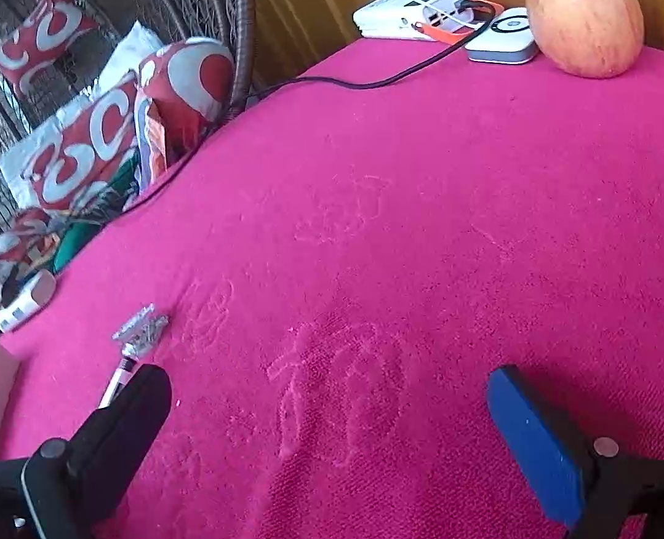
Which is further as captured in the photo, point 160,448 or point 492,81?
point 492,81

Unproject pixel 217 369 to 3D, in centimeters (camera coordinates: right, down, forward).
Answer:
(-5.8, 5.1, 18.2)

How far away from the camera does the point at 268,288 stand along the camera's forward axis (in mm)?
203

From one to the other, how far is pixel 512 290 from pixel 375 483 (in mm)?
87

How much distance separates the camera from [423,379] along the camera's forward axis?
5.13 inches

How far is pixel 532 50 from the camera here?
0.713 feet

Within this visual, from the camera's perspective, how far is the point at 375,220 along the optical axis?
0.647 feet

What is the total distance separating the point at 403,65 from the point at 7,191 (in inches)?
40.34

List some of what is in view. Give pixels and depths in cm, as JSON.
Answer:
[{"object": "magenta-clothed desk", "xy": [517, 220], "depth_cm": 15.2}]

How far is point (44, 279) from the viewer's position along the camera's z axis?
1.285 feet

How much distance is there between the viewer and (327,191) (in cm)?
23.7

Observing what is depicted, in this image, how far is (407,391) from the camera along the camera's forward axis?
0.130 metres

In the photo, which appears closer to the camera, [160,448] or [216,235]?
[160,448]

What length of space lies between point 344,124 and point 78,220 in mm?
507

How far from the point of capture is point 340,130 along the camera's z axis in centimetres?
28.3

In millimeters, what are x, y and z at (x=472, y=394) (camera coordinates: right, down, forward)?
(48, 43, 118)

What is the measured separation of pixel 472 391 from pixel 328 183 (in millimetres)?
165

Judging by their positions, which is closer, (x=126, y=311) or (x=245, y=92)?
(x=126, y=311)
